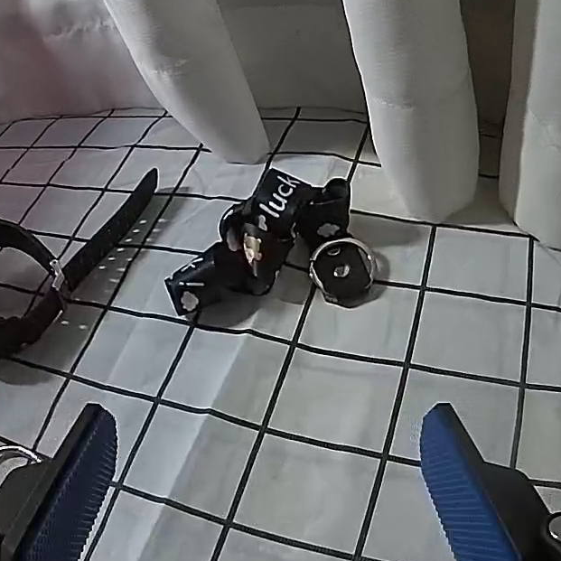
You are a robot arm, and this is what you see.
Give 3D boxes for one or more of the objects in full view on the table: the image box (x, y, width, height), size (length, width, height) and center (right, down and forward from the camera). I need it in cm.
black lanyard keychain: [165, 168, 211, 147], [8.6, 5.3, 3.0], [-0.4, -1.5, 24.4] cm

